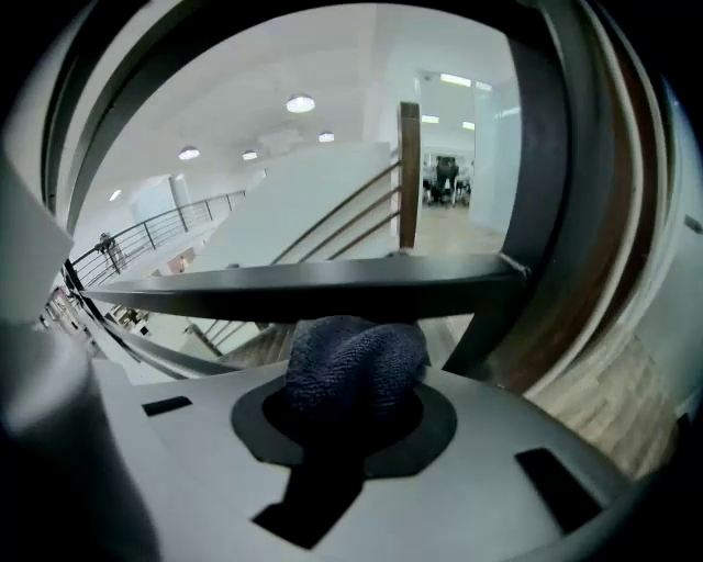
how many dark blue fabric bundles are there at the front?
there's just one dark blue fabric bundle.

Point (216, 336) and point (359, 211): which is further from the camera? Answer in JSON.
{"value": "point (216, 336)"}

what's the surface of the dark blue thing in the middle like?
it has a bumpy, woven-looking fabric texture.

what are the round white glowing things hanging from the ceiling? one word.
lights

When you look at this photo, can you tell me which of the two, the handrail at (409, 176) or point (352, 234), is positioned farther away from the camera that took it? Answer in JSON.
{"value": "point (352, 234)"}

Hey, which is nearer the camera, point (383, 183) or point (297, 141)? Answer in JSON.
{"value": "point (383, 183)"}

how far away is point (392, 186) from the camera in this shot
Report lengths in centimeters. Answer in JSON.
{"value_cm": 128}

